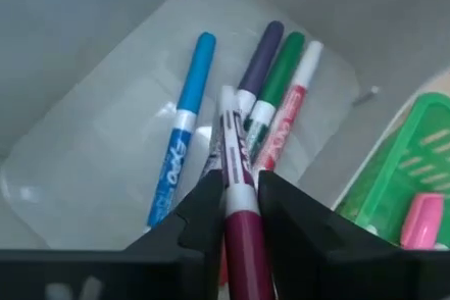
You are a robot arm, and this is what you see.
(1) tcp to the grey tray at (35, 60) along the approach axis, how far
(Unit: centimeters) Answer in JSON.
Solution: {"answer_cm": 4.6}
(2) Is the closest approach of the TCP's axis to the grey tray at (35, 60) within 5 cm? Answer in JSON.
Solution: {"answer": false}
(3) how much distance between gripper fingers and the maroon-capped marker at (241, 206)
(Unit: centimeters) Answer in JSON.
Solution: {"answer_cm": 1.9}
